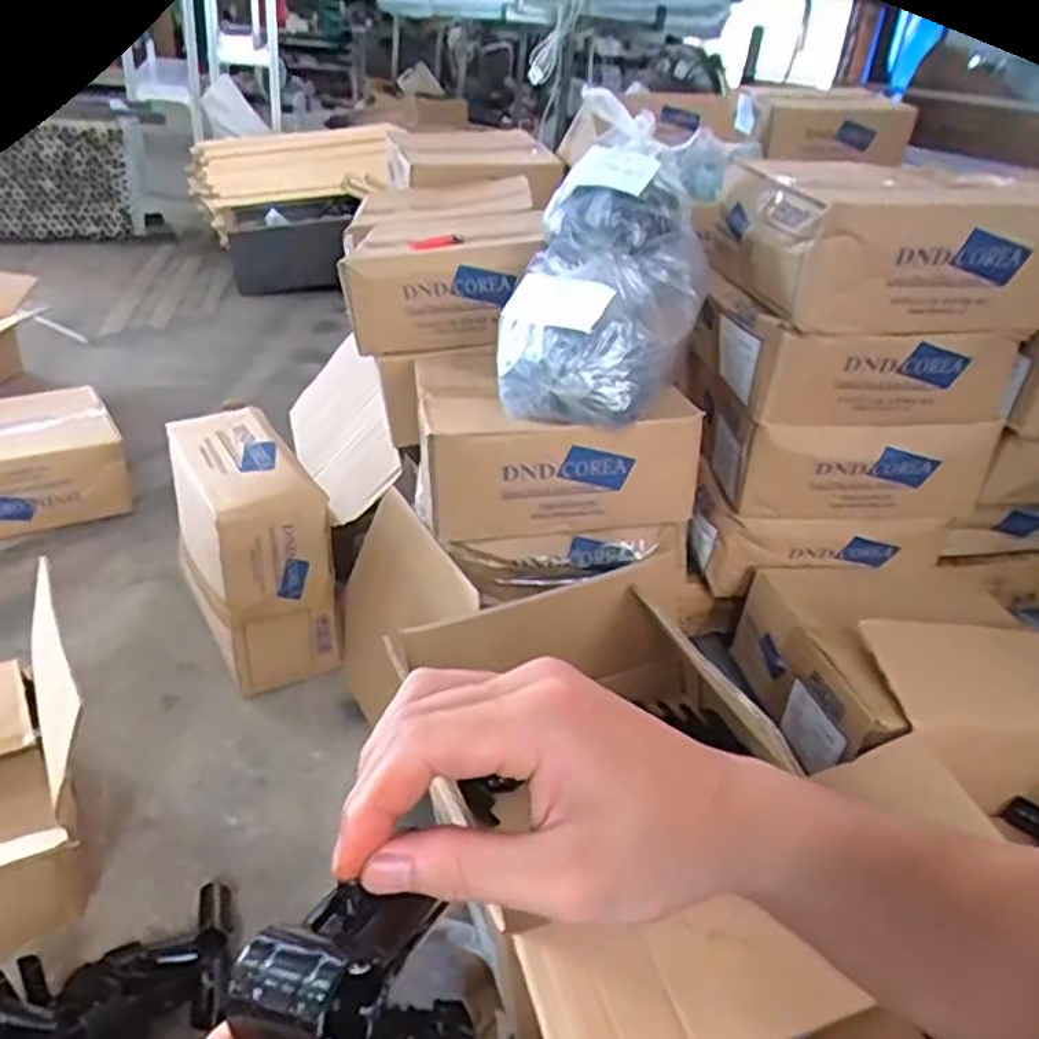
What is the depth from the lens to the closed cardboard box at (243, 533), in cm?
117.1
